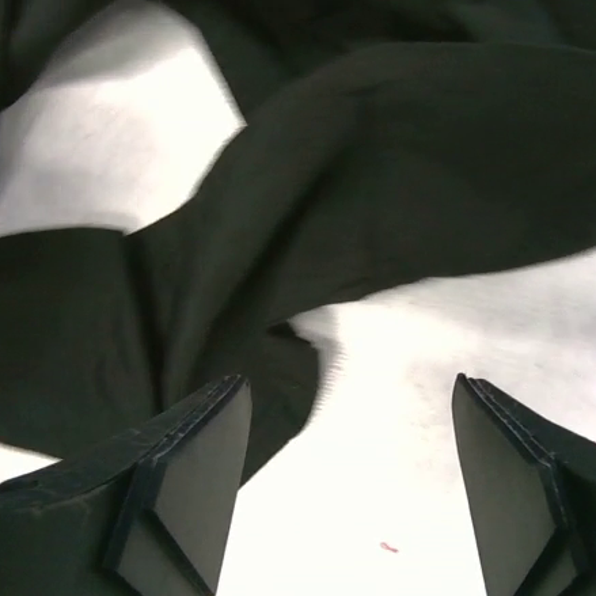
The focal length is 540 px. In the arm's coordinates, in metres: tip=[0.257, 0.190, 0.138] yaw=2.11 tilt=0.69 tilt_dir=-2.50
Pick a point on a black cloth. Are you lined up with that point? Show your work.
Black cloth: pixel (433, 133)
Where the gripper would land if lowered straight down: (368, 302)
Error right in the image ≈ 0.030 m
Error up in the image ≈ 0.081 m
Image right, in the arm's axes = (cos(yaw), sin(yaw)) = (cos(2.11), sin(2.11)) = (-0.513, 0.858)
Image up, in the arm's axes = (-sin(yaw), cos(yaw)) = (-0.858, -0.513)
Move = error right × image right + error up × image up = 0.030 × (-0.513, 0.858) + 0.081 × (-0.858, -0.513) = (-0.085, -0.016) m
New position = tip + move = (0.257, 0.190) + (-0.085, -0.016) = (0.172, 0.174) m
Distance to move = √((-0.085)² + (-0.016)²) = 0.086 m
Lined up (within 0.02 m)? 0.086 ≥ 0.02, so no
